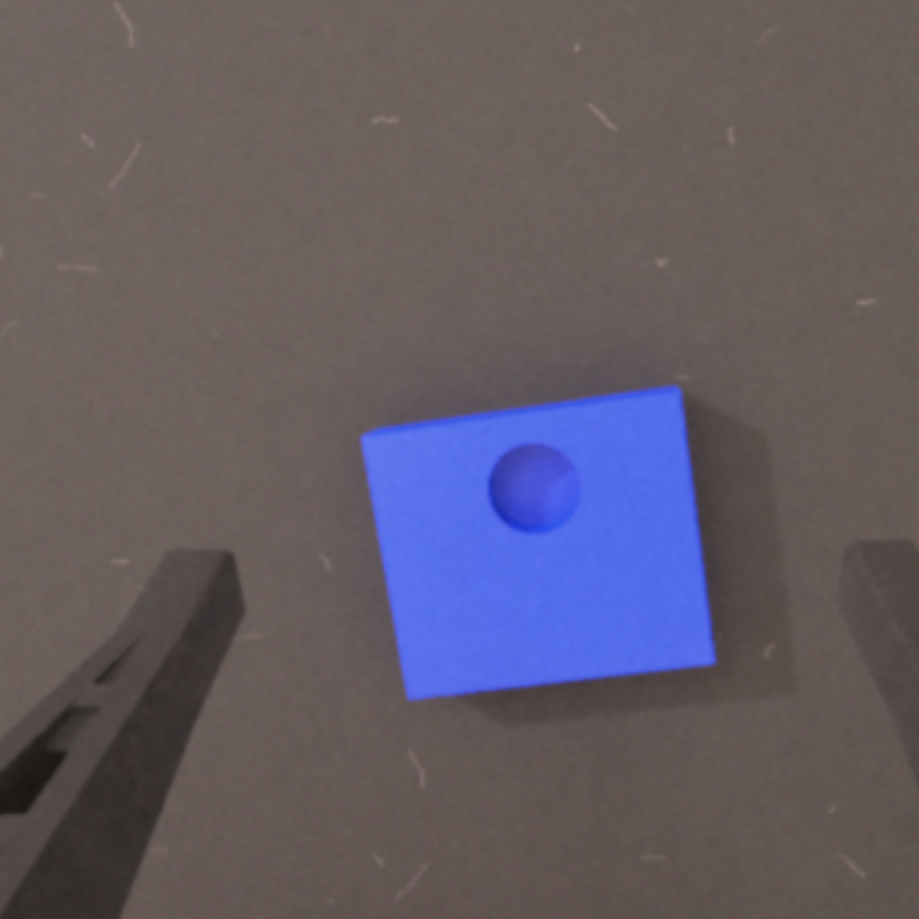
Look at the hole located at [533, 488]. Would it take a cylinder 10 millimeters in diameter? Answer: yes
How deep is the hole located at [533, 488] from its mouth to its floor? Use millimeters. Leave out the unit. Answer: 8
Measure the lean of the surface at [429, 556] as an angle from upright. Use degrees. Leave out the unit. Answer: 90
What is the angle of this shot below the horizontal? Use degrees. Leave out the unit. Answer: 77
